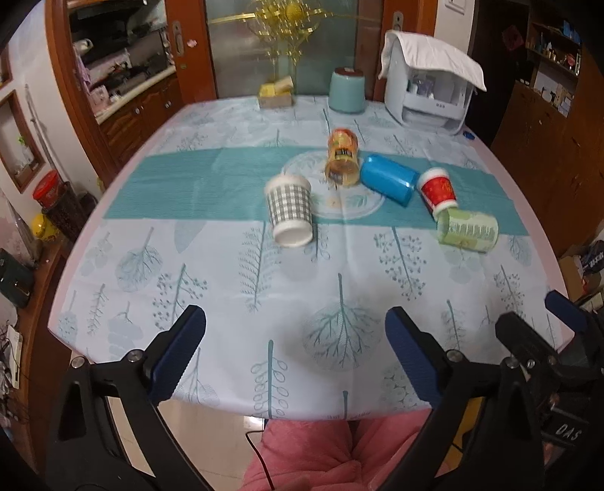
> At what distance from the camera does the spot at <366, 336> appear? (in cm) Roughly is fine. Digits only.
27
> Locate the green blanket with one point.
not in this picture
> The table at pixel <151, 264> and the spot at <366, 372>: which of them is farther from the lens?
table at pixel <151, 264>
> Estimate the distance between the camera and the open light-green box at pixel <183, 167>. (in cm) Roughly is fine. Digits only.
open light-green box not visible
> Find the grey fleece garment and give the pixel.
no grey fleece garment in view
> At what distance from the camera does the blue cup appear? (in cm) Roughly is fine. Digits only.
39
